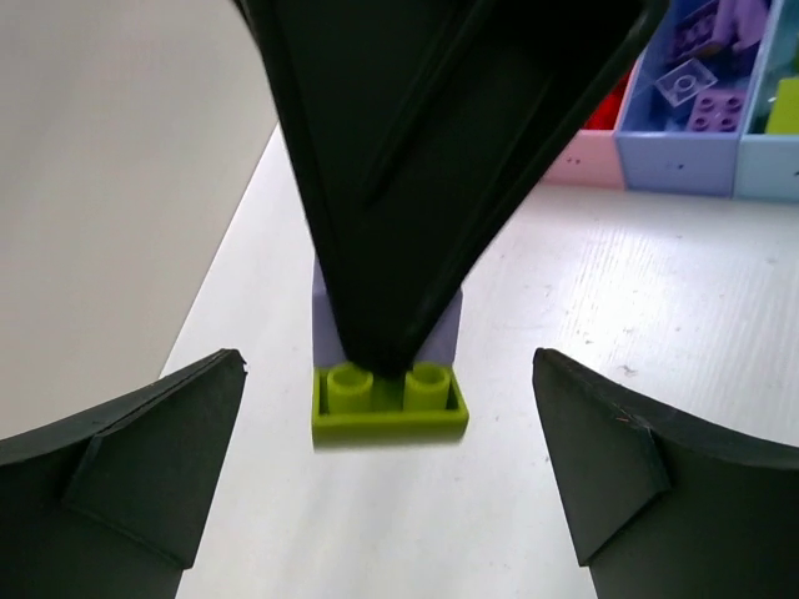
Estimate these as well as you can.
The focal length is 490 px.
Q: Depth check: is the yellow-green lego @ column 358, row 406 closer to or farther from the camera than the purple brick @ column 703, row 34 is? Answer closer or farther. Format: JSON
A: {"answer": "closer"}
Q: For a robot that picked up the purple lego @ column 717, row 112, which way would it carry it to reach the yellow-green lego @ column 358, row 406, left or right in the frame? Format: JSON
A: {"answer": "left"}
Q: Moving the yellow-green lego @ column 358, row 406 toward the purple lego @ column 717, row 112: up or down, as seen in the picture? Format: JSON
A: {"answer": "up"}
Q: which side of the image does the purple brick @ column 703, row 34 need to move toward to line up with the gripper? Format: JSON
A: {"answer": "left"}
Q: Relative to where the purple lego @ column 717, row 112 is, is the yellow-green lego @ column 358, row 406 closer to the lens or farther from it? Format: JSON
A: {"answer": "closer"}
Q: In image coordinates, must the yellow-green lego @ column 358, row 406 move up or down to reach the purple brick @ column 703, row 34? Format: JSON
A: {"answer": "up"}
